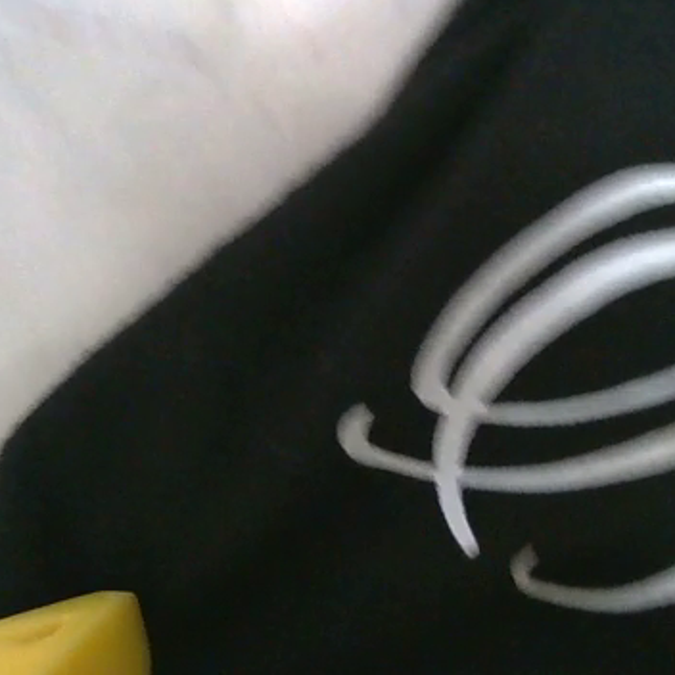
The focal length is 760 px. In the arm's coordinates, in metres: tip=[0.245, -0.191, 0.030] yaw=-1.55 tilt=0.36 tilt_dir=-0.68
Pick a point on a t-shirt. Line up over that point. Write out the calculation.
T-shirt: at (248, 459)
Where the gripper would land: (400, 603)
Error right in the picture ≈ -0.019 m
Error up in the picture ≈ 0.021 m
Picture right, in the arm's axes = (cos(yaw), sin(yaw)) = (cos(-1.55), sin(-1.55)) = (0.021, -1.000)
Picture up, in the arm's axes = (-sin(yaw), cos(yaw)) = (1.000, 0.021)
Move = error right × picture right + error up × picture up = -0.019 × (0.021, -1.000) + 0.021 × (1.000, 0.021) = (0.021, 0.019) m
Goal = tip + move = (0.245, -0.191) + (0.021, 0.019) = (0.266, -0.172) m
Length of the move = √(0.021² + 0.019²) = 0.028 m
Lined up already (within 0.02 m)? 0.028 ≥ 0.02, so no
